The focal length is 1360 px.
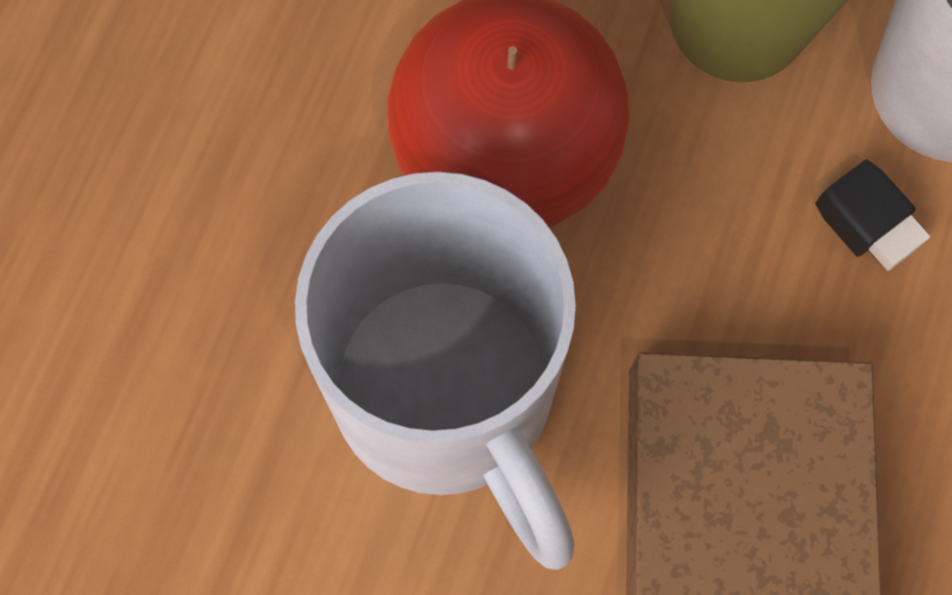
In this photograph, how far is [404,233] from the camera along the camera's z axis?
1.312ft

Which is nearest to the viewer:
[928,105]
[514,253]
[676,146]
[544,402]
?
[544,402]

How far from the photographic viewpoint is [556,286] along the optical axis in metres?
0.368

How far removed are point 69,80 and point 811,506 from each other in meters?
0.290

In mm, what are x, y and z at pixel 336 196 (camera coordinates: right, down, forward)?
(-48, -35, 468)

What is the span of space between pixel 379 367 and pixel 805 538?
0.145 meters

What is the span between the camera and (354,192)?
468 mm

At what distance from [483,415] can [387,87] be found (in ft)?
0.403

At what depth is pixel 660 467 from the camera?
414mm

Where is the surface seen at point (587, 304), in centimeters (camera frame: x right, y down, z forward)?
(3.7, 0.2, 45.8)

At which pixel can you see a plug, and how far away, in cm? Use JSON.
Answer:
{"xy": [872, 215], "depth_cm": 44.9}

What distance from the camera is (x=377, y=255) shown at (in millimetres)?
407

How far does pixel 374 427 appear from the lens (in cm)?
34.5

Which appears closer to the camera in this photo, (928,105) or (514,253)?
(514,253)

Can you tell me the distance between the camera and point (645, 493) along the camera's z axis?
1.353ft

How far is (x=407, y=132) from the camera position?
417 millimetres

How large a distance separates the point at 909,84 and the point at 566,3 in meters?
0.125
